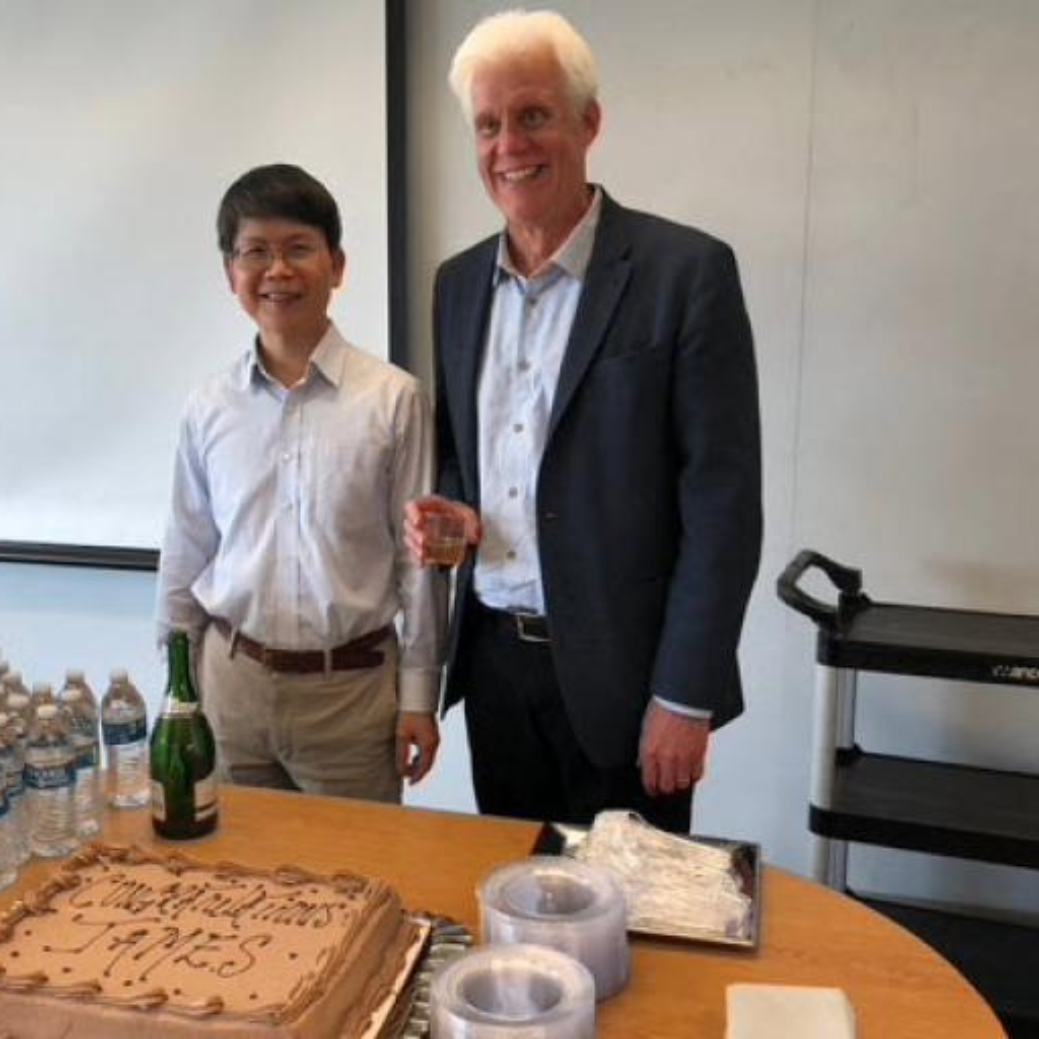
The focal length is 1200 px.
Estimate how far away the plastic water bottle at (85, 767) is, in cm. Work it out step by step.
Edge pixels: (73, 674), (95, 836)
True size ≈ 20.1 cm
Size in pixels = √((95 − 73)² + (836 − 674)²) = 163 px
Distance from the camera = focal length × true size / size in pixels = 1200 × 20.1 / 163 = 148.0 cm
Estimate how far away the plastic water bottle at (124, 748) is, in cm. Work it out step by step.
Edge pixels: (122, 669), (125, 810)
True size ≈ 18.3 cm
Size in pixels = √((125 − 122)² + (810 − 669)²) = 141 px
Distance from the camera = focal length × true size / size in pixels = 1200 × 18.3 / 141 = 155.7 cm
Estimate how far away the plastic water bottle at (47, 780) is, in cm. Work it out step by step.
Edge pixels: (46, 702), (53, 858)
True size ≈ 18.4 cm
Size in pixels = √((53 − 46)² + (858 − 702)²) = 156 px
Distance from the camera = focal length × true size / size in pixels = 1200 × 18.4 / 156 = 141.5 cm
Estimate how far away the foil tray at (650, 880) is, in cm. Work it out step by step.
Edge pixels: (532, 849), (761, 907)
True size ≈ 26.1 cm
Size in pixels = √((761 − 532)² + (907 − 849)²) = 236 px
Distance from the camera = focal length × true size / size in pixels = 1200 × 26.1 / 236 = 132.7 cm
